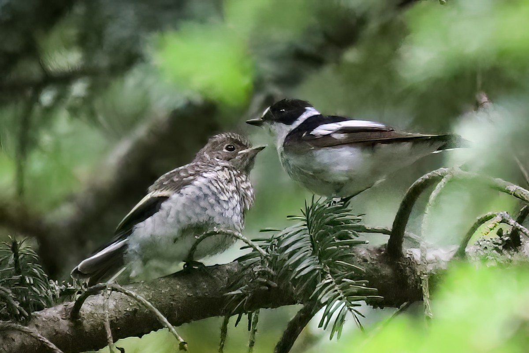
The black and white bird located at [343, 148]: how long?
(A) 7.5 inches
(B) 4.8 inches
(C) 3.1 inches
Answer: (B)
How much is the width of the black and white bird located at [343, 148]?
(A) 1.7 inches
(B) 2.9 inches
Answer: (A)
